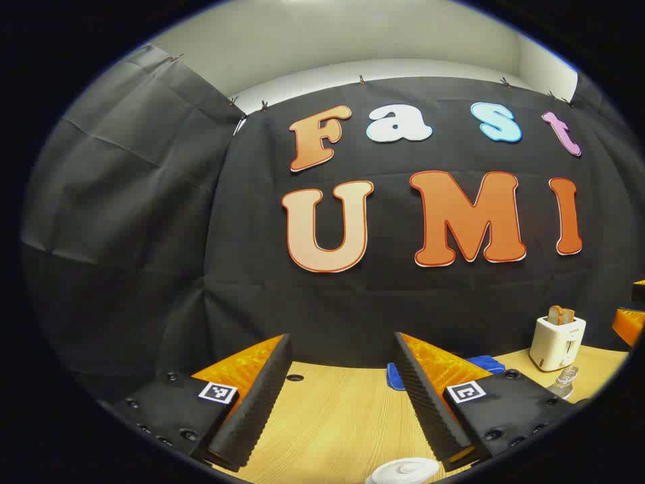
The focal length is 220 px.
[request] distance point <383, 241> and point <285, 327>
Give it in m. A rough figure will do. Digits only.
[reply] 0.46
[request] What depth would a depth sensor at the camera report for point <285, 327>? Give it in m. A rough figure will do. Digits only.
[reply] 0.68
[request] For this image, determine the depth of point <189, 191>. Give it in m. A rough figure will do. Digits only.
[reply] 0.65
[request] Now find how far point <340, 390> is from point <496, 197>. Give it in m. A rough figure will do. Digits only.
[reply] 0.79
